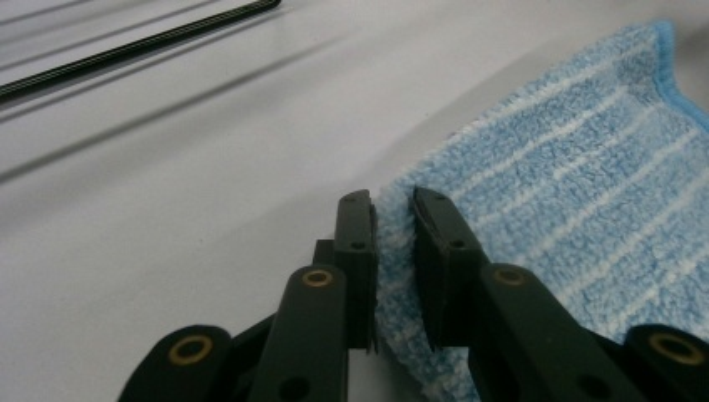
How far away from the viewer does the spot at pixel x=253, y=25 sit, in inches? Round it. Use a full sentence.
The spot at pixel x=253, y=25 has a depth from the camera of 6 inches.
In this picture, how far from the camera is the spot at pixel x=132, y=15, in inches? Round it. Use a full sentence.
The spot at pixel x=132, y=15 lies at roughly 5 inches from the camera.
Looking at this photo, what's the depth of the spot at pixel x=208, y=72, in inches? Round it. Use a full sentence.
In camera coordinates, the spot at pixel x=208, y=72 has a depth of 5 inches.
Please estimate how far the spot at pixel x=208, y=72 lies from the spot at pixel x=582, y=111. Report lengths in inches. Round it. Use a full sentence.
The actual distance between the spot at pixel x=208, y=72 and the spot at pixel x=582, y=111 is close to 5 inches.
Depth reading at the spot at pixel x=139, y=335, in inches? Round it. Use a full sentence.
From the viewpoint of this photo, the spot at pixel x=139, y=335 is 4 inches away.
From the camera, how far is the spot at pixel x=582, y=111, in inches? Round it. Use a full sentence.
The spot at pixel x=582, y=111 sits 4 inches from the camera.
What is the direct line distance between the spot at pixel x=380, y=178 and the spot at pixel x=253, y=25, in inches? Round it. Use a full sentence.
The actual distance between the spot at pixel x=380, y=178 and the spot at pixel x=253, y=25 is close to 3 inches.
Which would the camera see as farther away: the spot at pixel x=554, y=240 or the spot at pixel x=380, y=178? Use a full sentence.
Between the spot at pixel x=554, y=240 and the spot at pixel x=380, y=178, the more distant from the lens is the spot at pixel x=380, y=178.
